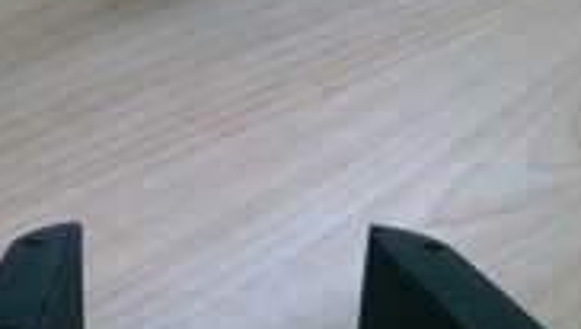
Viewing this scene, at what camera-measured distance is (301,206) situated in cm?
16.9

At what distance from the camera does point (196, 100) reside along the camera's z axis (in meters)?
0.188

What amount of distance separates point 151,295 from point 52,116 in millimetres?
61

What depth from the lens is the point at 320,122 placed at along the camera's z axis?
187 mm

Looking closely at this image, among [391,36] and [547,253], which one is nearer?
[547,253]

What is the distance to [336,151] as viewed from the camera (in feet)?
0.594

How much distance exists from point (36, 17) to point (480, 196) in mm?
135

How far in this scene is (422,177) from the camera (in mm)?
180

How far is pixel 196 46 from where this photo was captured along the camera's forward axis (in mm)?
202

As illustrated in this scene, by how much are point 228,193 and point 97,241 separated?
3.4cm

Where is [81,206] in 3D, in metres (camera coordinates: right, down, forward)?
(-0.050, 0.010, 0.162)

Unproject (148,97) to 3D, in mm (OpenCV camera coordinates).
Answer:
(-39, -18, 187)

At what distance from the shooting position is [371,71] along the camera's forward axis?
0.661 ft

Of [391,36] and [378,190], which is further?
[391,36]

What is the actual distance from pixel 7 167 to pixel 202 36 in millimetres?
70

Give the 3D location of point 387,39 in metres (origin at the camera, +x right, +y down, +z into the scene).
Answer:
(0.026, -0.035, 0.211)

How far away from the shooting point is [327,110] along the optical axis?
0.190 m

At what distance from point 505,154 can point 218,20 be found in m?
0.088

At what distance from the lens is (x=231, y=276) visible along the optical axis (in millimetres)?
154

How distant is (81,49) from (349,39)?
7.7 centimetres

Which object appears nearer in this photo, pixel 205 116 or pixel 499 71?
pixel 205 116
